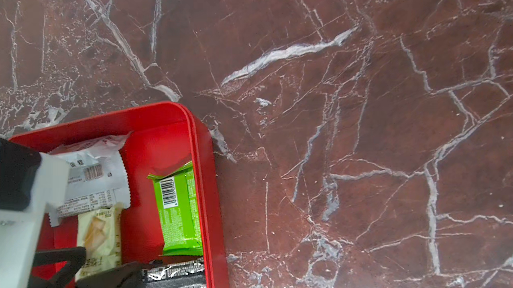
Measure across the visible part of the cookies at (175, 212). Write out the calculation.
Actual span ~ 7.0 cm
Opposite edges: (171, 174), (181, 254)
Apparent span = sqrt((181 - 171)**2 + (254 - 174)**2) = 81 px
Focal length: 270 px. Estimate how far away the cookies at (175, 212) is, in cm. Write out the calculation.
Distance = focal length * actual span / apparent span = 270 * 7.0 / 81 = 23.3 cm
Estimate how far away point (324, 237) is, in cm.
23.9
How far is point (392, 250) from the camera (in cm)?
22.7
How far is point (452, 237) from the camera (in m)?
0.219
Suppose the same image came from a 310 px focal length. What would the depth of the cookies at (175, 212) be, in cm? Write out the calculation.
Distance = focal length * actual span / apparent span = 310 * 7.0 / 81 = 26.8 cm
